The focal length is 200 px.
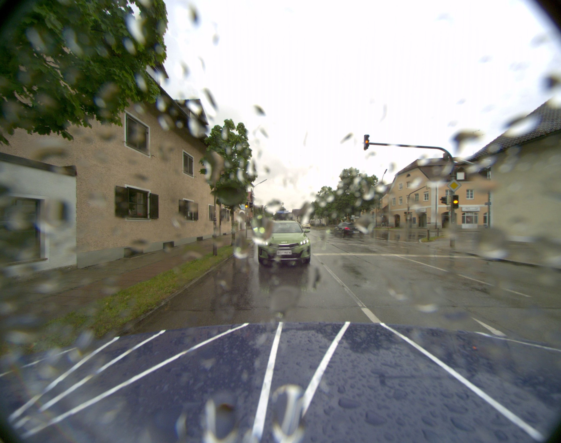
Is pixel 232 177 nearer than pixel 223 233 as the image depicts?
Yes

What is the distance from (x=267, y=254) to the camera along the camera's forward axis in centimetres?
614

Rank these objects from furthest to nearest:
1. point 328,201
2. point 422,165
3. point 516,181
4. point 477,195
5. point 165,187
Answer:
1. point 328,201
2. point 422,165
3. point 477,195
4. point 516,181
5. point 165,187

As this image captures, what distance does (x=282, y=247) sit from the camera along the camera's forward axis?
6.16m

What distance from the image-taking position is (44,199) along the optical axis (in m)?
5.16

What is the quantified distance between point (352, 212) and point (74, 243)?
4258 cm

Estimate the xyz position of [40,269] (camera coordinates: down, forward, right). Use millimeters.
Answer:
(1186, 5087, -6220)

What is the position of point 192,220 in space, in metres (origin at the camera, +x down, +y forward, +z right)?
(-0.22, 12.87, -5.85)

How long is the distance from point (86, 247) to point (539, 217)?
2191 cm

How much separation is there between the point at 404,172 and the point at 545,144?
101 feet

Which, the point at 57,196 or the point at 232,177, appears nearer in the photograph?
the point at 57,196

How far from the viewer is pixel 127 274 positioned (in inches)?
236

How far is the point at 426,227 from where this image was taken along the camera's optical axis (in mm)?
36628

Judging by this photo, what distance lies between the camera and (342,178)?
43.1 meters

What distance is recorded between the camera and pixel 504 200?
43.9 ft

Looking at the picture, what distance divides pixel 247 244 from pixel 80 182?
8.00m

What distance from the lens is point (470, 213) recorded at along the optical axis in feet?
114

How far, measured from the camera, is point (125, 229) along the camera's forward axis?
7.65m

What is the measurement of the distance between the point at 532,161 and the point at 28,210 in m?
23.3

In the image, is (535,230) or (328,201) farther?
(328,201)

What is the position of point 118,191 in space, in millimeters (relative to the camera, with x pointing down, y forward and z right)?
(-1170, 7157, -5935)

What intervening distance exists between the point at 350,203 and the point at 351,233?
27106 millimetres

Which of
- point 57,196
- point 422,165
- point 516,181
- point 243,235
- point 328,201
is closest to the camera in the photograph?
point 57,196
